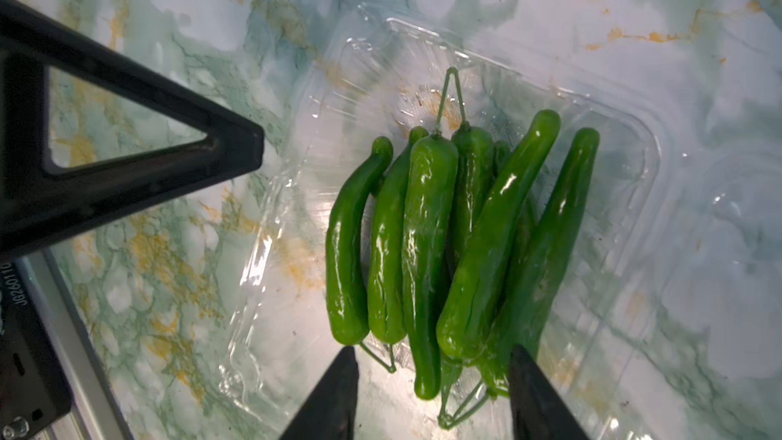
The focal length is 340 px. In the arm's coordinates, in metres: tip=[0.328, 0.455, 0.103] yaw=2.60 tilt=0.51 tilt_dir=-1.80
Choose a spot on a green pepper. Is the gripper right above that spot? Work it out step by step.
Green pepper: at (346, 297)
Going straight down, the gripper lands at: (441, 305)
Gap right in the picture ≈ -0.048 m
Gap up in the picture ≈ -0.004 m
Picture right, in the arm's axes = (cos(yaw), sin(yaw)) = (cos(2.60), sin(2.60)) = (-0.857, 0.516)
Picture up, in the arm's axes = (-sin(yaw), cos(yaw)) = (-0.516, -0.857)
Move = gap right * picture right + gap up * picture up = -0.048 * (-0.857, 0.516) + (-0.004) * (-0.516, -0.857) = (0.043, -0.021) m
Goal = tip + move = (0.328, 0.455) + (0.043, -0.021) = (0.371, 0.434) m
Length of the move = sqrt(0.043^2 + (-0.021)^2) = 0.048 m
Lined up (within 0.02 m)? 0.048 >= 0.02, so no
